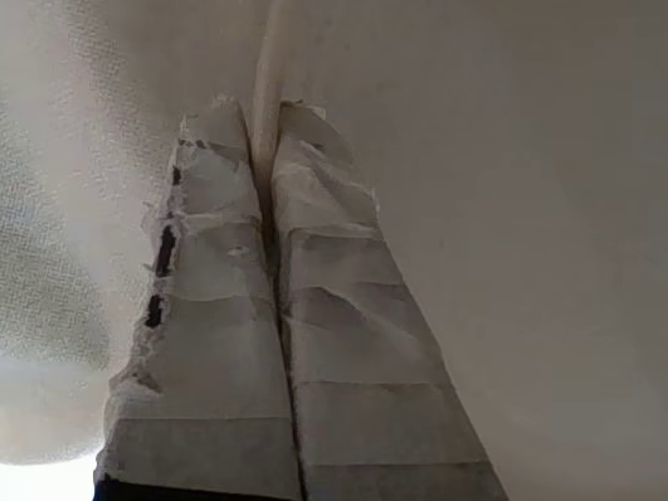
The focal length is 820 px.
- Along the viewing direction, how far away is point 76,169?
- From where the picture was taken, point 76,169 is about 15.5 cm away.
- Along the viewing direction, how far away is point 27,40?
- From where the picture was taken, point 27,40 is about 14.5 cm away.
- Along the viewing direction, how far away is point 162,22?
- From where the picture was taken, point 162,22 is about 14.8 cm away.
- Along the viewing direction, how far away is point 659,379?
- From where the picture was taken, point 659,379 is about 21.3 cm away.
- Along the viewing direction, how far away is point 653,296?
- From where the picture was taken, point 653,296 is about 20.8 cm away.
